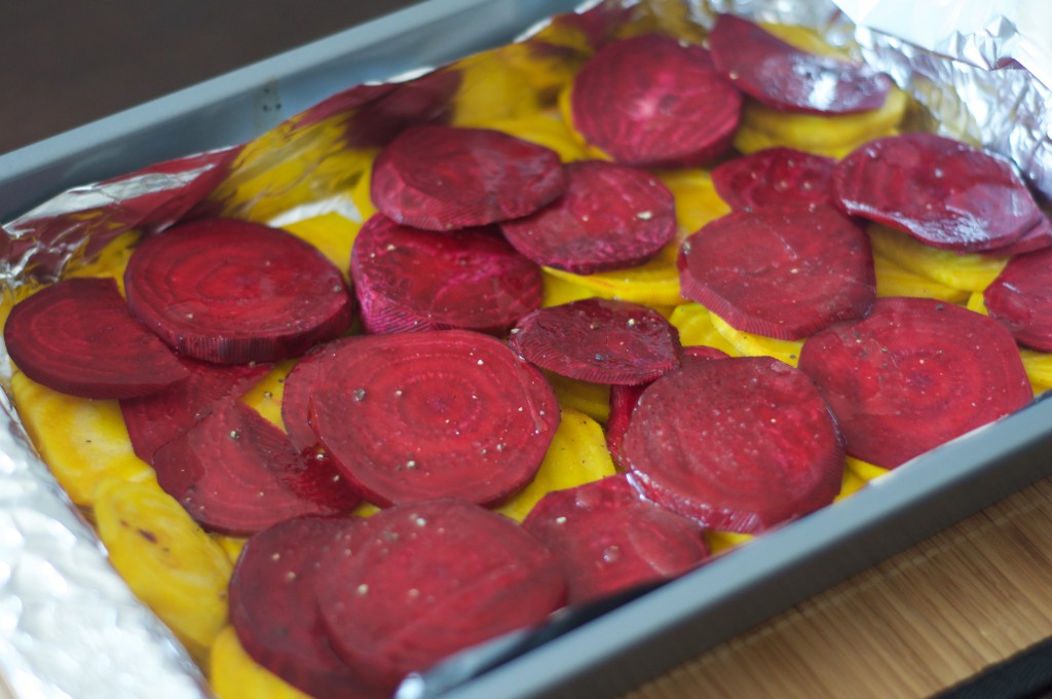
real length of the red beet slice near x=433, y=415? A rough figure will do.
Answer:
6 centimetres
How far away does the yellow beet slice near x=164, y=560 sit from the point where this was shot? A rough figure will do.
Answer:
41 centimetres
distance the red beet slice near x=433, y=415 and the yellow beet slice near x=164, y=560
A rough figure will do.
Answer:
8 centimetres
